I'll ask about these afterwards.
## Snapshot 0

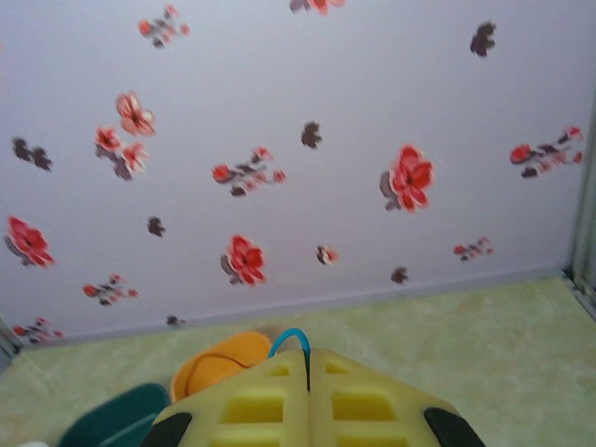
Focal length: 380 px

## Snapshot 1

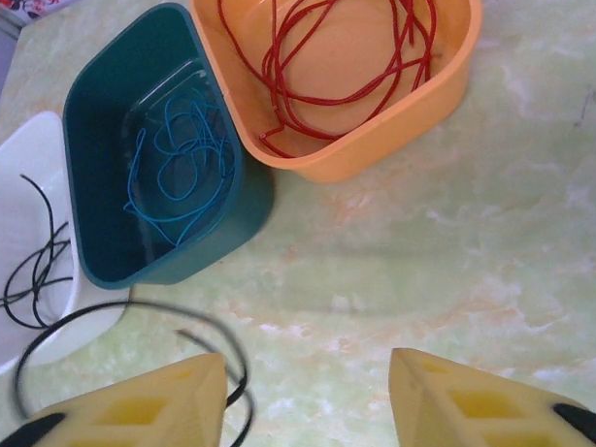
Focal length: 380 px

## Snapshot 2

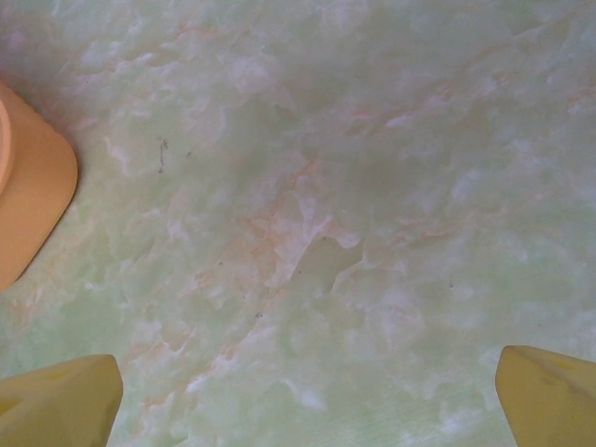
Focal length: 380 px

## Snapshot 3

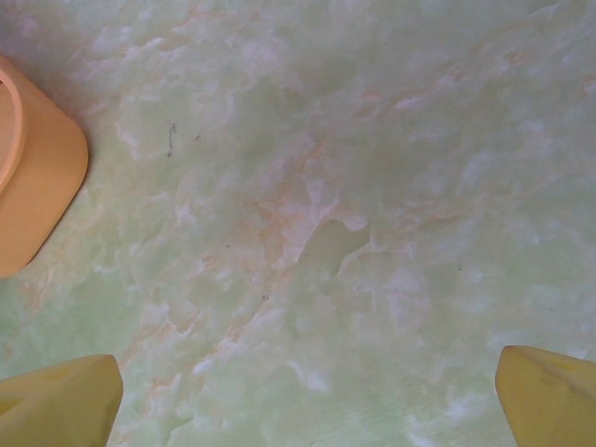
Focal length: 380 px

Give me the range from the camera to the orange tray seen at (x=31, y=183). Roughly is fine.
25 cm

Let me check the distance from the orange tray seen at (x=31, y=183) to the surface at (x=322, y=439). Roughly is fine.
24 cm

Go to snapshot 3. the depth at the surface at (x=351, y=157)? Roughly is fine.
23 cm

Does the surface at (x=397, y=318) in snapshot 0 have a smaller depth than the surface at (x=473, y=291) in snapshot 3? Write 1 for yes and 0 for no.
0

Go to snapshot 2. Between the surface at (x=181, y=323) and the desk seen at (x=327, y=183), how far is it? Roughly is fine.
13 cm

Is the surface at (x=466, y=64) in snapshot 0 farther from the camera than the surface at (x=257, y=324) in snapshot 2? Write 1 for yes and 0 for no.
1

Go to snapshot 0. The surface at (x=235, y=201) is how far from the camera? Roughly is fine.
66 cm

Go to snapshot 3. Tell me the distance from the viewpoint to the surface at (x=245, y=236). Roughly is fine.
24 cm

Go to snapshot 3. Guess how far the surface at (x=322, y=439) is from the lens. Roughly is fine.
21 cm

